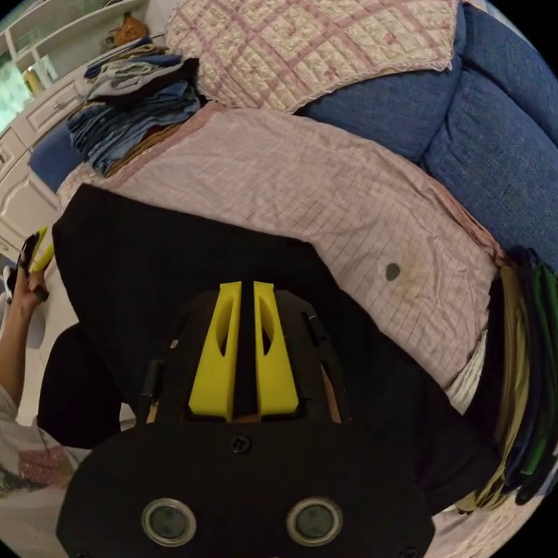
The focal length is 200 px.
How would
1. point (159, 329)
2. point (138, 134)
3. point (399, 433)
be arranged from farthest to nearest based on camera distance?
point (138, 134)
point (159, 329)
point (399, 433)

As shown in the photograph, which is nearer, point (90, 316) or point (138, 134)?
point (90, 316)

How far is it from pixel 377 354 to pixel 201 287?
25.7 centimetres

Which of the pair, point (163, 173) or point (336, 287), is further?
point (163, 173)

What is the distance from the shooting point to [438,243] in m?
0.339

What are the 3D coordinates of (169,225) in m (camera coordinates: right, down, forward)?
(-0.193, -0.098, 0.325)

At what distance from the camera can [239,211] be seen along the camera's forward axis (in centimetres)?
37.5

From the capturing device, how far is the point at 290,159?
0.432 meters

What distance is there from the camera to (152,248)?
0.310m

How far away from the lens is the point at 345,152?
17.23 inches

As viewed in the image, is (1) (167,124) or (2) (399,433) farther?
(1) (167,124)

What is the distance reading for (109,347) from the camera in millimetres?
255

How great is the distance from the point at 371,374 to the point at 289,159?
452 millimetres

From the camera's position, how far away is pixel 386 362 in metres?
0.230

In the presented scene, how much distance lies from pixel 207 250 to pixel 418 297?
1.152 feet

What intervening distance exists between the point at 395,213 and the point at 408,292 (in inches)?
6.53

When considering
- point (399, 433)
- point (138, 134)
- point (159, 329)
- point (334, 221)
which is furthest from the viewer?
point (138, 134)

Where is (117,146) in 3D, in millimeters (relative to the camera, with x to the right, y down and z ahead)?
(-533, -466, 474)

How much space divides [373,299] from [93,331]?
48.7cm

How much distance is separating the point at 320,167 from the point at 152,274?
15.86 inches

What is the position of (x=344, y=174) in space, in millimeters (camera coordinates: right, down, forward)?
(148, -228, 409)

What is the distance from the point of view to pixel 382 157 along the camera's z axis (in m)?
0.400

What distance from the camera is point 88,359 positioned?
25.8 centimetres
